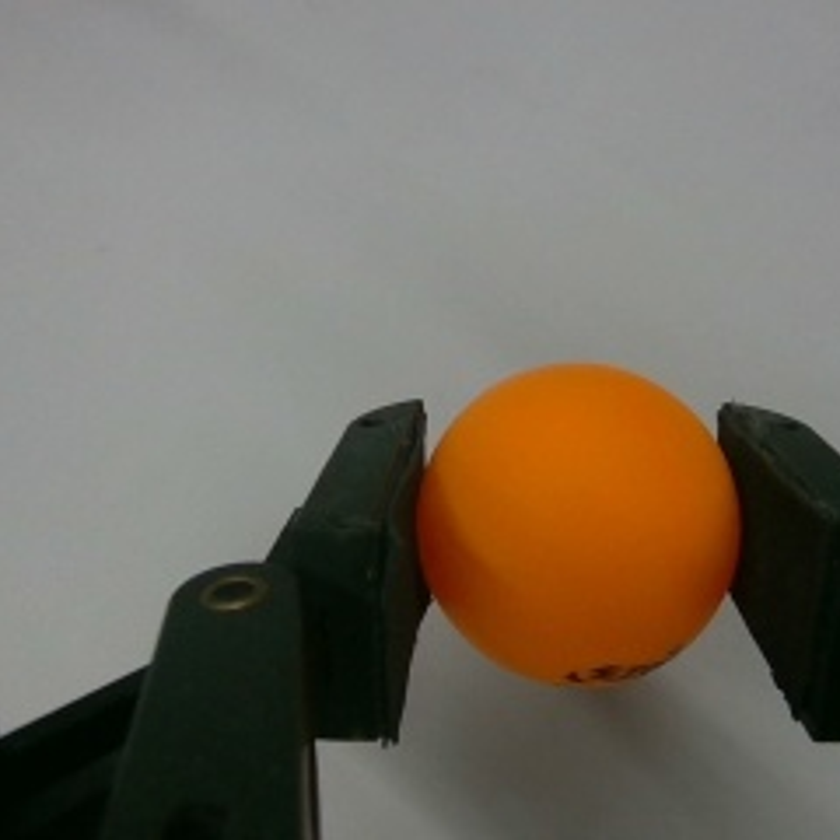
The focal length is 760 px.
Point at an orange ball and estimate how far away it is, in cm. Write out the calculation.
Pixel: (575, 498)
Opposite edges: (577, 365), (577, 684)
Span in pixels = 684 - 365 = 319 px
Real span ≈ 3.4 cm
Distance from the camera = focal length · real span / span in pixels = 760 · 3.4 / 319 = 8.1 cm
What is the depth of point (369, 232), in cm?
17.9
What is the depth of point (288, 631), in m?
0.063
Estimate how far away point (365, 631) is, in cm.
7.1
